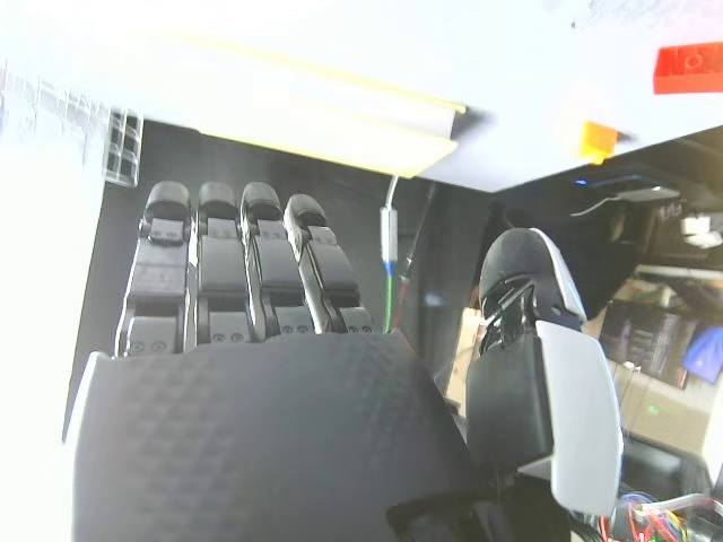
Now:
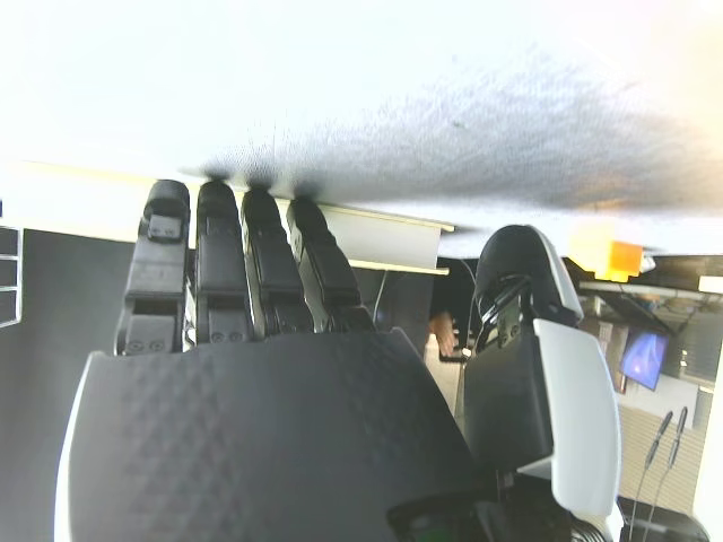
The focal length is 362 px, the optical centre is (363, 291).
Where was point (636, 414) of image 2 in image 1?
[695, 414]
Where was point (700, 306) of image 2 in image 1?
out of view
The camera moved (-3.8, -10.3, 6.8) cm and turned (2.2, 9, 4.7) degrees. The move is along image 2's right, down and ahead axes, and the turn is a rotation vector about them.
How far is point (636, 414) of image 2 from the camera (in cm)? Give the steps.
Same point in image 1: (695, 414)
Lens distortion: too large to triangulate
Depth by eye ≈ 175.4 cm
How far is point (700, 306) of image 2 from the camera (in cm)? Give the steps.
Same point in image 1: out of view, so can't triangulate
Depth by eye ≈ 154.1 cm
